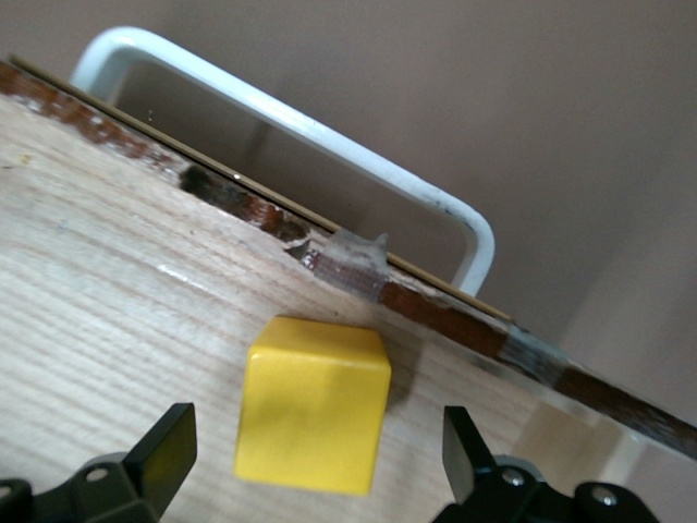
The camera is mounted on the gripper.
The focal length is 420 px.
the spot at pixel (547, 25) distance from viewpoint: 11.2 inches
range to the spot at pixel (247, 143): 11.5 inches
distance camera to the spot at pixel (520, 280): 12.2 inches
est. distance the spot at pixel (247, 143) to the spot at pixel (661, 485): 16.3 inches
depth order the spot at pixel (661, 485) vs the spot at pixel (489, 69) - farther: the spot at pixel (661, 485)
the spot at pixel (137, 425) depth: 7.6 inches
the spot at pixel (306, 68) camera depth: 11.3 inches
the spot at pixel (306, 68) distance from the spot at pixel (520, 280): 8.4 inches
